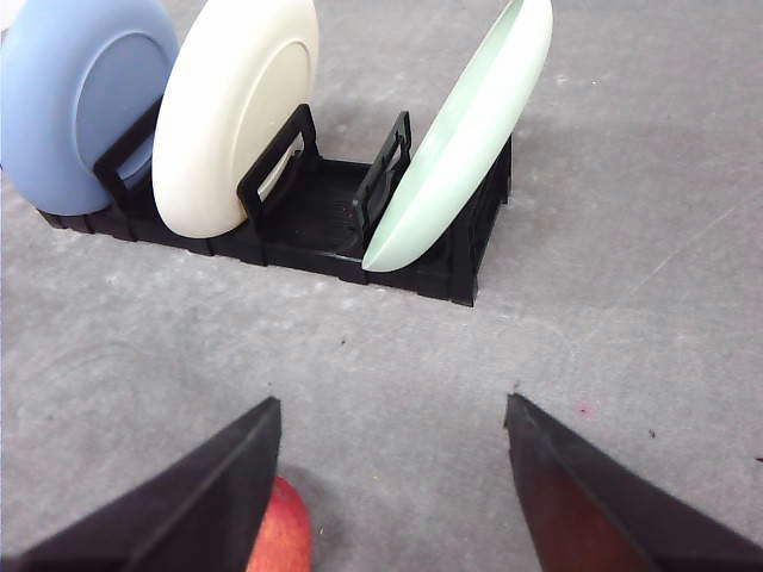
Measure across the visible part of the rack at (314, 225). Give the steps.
Real size ≈ 11.6 cm
Edges: (263, 265), (291, 115)
Size in the image = √((291 - 263)² + (265 - 115)²) = 153 px
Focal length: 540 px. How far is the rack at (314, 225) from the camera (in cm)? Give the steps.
Depth = focal length · real size / size in the image = 540 · 11.6 / 153 = 40.9 cm
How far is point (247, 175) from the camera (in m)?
0.37
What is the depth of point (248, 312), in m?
0.39
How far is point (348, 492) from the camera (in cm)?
30.0
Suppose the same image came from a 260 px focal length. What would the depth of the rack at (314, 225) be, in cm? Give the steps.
Depth = focal length · real size / size in the image = 260 · 11.6 / 153 = 19.7 cm
